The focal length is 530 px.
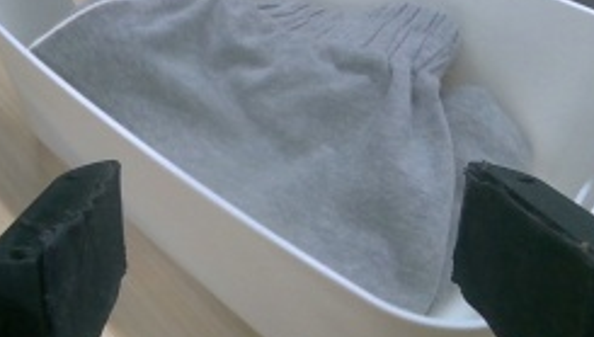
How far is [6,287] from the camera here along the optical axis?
62 mm

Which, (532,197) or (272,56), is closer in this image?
(532,197)

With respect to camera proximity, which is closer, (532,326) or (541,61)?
(532,326)

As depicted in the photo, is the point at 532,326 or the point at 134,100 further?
the point at 134,100

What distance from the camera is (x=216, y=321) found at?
23.3cm

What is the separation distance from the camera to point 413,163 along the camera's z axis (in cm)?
24.7

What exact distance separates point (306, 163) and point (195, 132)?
2.40 inches

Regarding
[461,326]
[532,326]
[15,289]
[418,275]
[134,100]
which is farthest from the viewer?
[134,100]

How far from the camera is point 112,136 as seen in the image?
0.18m

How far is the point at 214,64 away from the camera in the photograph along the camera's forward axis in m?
0.29

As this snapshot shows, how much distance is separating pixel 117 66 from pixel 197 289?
0.12 m

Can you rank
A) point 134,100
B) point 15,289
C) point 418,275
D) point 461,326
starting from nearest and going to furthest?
1. point 15,289
2. point 461,326
3. point 418,275
4. point 134,100

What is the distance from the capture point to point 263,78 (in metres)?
0.28

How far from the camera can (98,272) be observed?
0.262 feet

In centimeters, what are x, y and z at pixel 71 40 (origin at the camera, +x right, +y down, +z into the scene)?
(-11.1, -6.3, 24.7)

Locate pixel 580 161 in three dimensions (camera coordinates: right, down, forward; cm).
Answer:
(13.8, -0.4, 27.4)

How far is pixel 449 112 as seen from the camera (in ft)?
0.94

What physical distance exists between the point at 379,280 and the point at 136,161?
119 mm

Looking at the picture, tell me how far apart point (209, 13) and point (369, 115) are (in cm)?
10.6

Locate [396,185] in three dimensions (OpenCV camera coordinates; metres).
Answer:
(0.044, 0.008, 0.244)

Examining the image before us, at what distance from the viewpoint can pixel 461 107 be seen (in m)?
0.29

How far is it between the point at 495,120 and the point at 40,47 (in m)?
0.24

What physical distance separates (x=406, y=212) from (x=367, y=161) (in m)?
0.03
